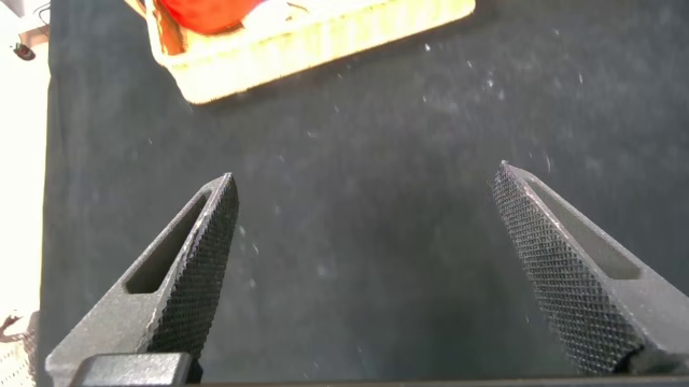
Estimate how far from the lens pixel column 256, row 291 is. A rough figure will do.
~12 in
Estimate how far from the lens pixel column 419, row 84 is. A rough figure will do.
~16 in
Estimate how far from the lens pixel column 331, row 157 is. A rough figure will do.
~15 in
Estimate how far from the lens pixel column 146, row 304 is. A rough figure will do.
~3 in
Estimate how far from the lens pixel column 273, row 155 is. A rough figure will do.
~15 in
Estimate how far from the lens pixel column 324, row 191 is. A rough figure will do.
~14 in
